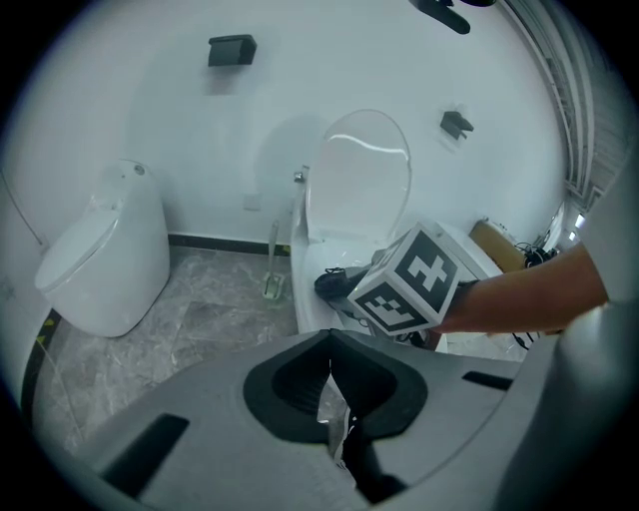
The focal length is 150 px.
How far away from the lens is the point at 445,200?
0.848 m

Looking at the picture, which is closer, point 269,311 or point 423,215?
point 269,311

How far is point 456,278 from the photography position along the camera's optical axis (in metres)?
0.107

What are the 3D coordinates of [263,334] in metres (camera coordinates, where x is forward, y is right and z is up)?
(0.581, -0.270, -0.342)

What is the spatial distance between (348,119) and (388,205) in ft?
0.981

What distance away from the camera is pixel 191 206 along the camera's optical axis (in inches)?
26.46

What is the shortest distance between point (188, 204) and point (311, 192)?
2.588 ft

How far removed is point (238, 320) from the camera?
59.4 centimetres

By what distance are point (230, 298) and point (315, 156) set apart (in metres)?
0.720

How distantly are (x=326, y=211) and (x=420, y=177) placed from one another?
2.288 feet

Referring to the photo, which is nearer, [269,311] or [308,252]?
[308,252]

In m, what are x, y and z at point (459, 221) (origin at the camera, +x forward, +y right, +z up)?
(0.974, 1.087, 0.283)

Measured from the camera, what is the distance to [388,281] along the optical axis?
0.342 feet

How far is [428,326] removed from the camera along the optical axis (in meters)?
0.101

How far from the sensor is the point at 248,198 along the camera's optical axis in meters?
0.713

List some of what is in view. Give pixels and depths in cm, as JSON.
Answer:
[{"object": "raised lid", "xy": [360, 180], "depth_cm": 43.4}]

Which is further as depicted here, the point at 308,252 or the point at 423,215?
the point at 423,215

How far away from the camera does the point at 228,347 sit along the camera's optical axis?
49.6 centimetres
